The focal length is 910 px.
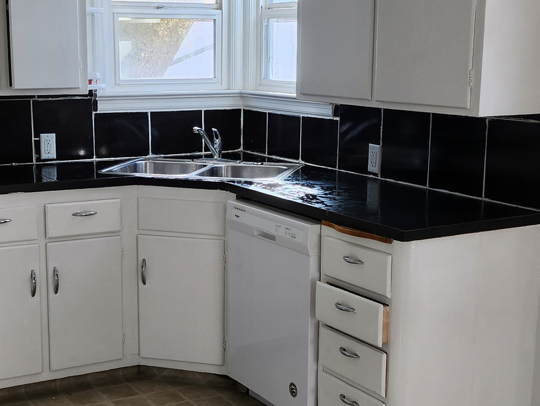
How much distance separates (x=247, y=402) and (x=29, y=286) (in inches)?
39.4

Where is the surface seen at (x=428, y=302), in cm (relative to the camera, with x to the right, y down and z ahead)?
(48, 31, 283)

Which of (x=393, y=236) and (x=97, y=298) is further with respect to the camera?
(x=97, y=298)

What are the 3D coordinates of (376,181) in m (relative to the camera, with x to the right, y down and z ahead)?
(0.42, -0.08, 3.69)

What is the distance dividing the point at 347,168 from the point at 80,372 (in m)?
1.42

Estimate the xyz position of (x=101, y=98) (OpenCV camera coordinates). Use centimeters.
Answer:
(-79, -49, 420)

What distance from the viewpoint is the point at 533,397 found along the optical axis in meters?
3.14

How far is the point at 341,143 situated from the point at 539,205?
1.09 metres

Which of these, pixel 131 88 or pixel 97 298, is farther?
pixel 131 88

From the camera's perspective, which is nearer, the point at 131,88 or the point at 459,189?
the point at 459,189

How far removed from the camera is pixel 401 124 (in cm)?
360

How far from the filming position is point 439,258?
2.84 metres

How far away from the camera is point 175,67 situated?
452 centimetres

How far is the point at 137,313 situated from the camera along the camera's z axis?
12.6 ft

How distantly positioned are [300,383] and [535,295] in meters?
0.85

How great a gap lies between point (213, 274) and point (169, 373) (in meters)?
0.54

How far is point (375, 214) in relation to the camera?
2979mm

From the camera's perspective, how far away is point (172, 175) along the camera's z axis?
13.9 ft

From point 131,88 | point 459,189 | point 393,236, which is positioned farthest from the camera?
point 131,88

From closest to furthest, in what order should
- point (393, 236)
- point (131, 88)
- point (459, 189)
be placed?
point (393, 236), point (459, 189), point (131, 88)

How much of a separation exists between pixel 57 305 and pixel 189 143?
3.84 ft

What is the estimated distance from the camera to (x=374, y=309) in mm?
2862

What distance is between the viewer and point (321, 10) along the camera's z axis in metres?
3.52
